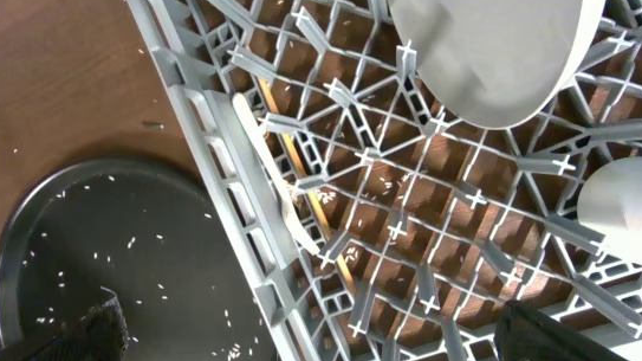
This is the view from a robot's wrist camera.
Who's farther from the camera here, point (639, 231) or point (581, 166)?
Point (581, 166)
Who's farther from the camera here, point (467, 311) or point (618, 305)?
Point (467, 311)
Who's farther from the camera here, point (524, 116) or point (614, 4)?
Point (614, 4)
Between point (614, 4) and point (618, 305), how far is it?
221 mm
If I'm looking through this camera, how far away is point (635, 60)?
299 mm
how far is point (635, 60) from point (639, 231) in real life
149 mm
